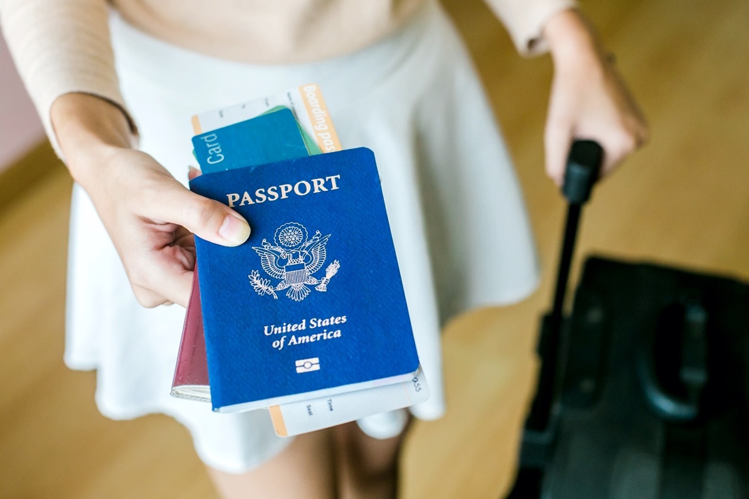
How far apart are pixel (165, 52) and the white paper ticket at (347, 406) in real space, point to point? Answer in cm.
Around 29.4 cm
need distance pixel (296, 106) to pixel (148, 265)
Answer in cm.
Around 11.6 cm
Estimate how far from the lens pixel (296, 106) is. Answer in cm.
Around 54.8 cm
how far away is the white paper ticket at (347, 406) from the camera in this shot
Answer in cm.
Around 49.8 cm
What is the depth value of pixel (148, 265)? Answer in cm.
Around 55.0 cm
